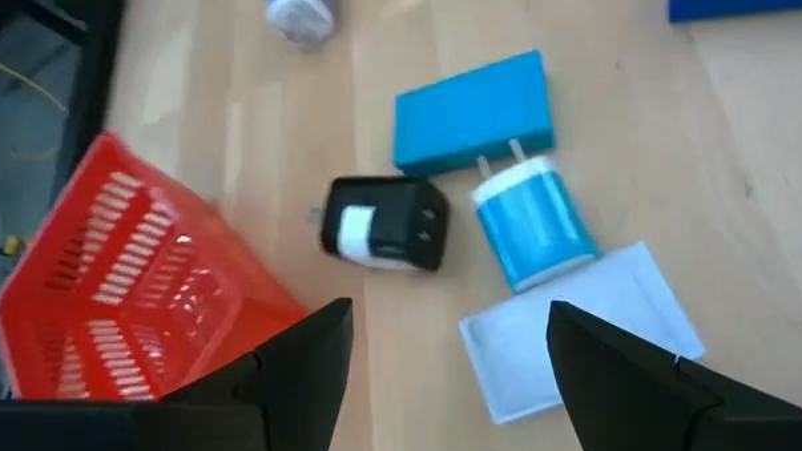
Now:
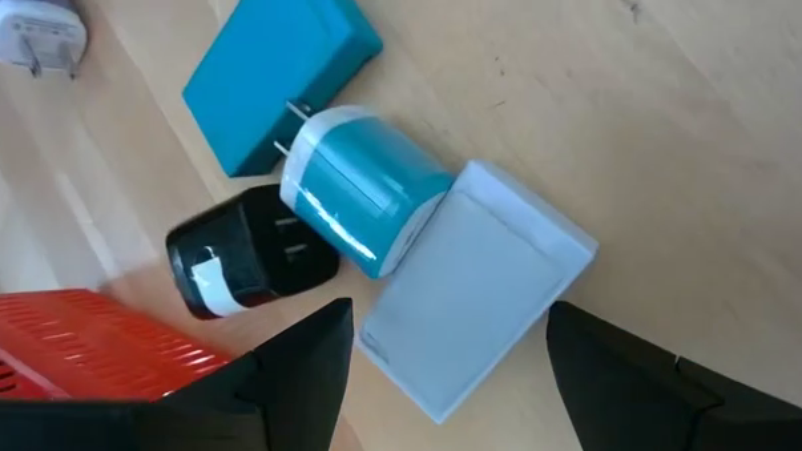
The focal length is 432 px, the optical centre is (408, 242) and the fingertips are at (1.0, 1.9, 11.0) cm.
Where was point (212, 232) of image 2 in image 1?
[375, 193]
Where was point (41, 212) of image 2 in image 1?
[202, 124]
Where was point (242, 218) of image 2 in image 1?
[409, 196]
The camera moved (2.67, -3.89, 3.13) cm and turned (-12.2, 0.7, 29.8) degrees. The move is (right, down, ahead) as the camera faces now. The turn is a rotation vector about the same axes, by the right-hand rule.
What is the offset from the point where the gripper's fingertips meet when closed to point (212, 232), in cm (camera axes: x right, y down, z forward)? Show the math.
Match in image 1: (375, 193)
Lens distortion: small
Corrected for the turn = (375, 193) rotated by (12.2, -0.7, -29.8) degrees = (323, 126)
Disparity in x = 323 - 212 = 111 px
Pixels from centre = 323 - 408 = -85 px
Depth = (focal length * move right - pixels from centre * move ahead) / disparity = (432 * 2.67 - (-85) * 3.13) / 111 = (1153.44 - (-266.05)) / 111 = 1419.49 / 111 = 12.8 cm
Right of the camera = (x - centre x) * depth / focal length = (212 - 408) * 12.8 / 432 = -5.8 cm
Down from the camera = (y - centre y) * depth / focal length = (232 - 242) * 12.8 / 432 = -0.3 cm
Offset = (right, down, depth) - fingertips = (-5.8, -0.3, 12.8) - (1.0, 1.9, 11.0) = (-6.8, -2.2, 1.8) cm
Between the fingers? no
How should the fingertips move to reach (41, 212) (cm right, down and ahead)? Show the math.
Match in image 1: (202, 124)
Lens distortion: small
Corrected for the turn = (202, 124) rotated by (12.2, -0.7, -29.8) degrees = (126, 153)
Disparity in x = 126 - 41 = 85 px
Pixels from centre = 126 - 408 = -282 px
Depth = (focal length * move right - pixels from centre * move ahead) / disparity = (432 * 2.67 - (-282) * 3.13) / 85 = (1153.44 - (-882.66)) / 85 = 2036.1 / 85 = 24.0 cm
Right of the camera ≈ -20.7 cm
Down from the camera ≈ -1.7 cm
Offset = (right, down, depth) - fingertips = (-20.7, -1.7, 24.0) - (1.0, 1.9, 11.0) = (-21.7, -3.6, 13.0) cm
Between the fingers? no
